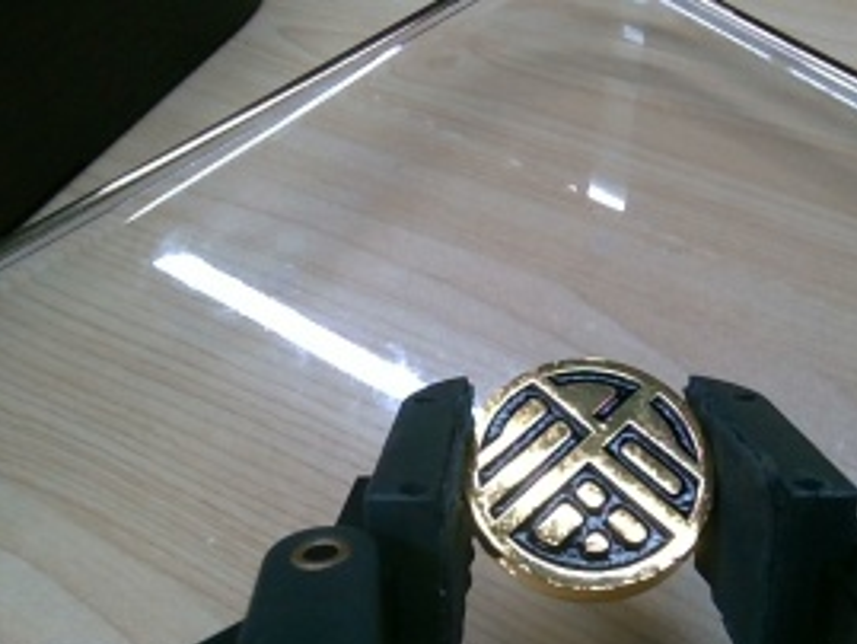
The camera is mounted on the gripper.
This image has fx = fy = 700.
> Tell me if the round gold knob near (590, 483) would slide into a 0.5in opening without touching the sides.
No
